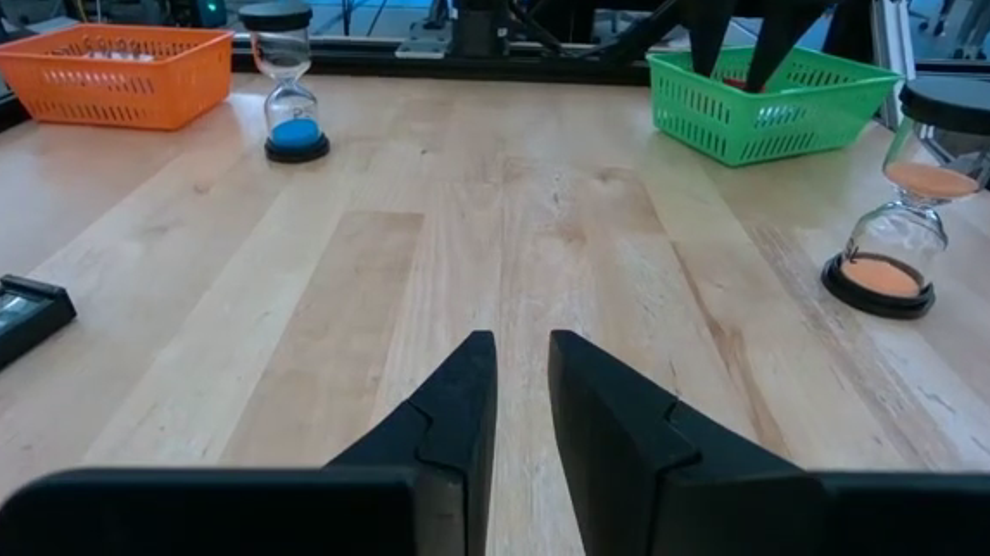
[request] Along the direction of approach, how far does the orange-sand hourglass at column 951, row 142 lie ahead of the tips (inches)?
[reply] 4.9 in
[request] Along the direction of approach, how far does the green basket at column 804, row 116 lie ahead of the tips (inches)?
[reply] 11.8 in
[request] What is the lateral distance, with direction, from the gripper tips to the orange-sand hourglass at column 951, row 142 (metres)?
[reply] 0.182 m to the right
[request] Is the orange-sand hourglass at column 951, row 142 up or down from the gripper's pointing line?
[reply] up
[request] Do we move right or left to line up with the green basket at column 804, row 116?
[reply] right
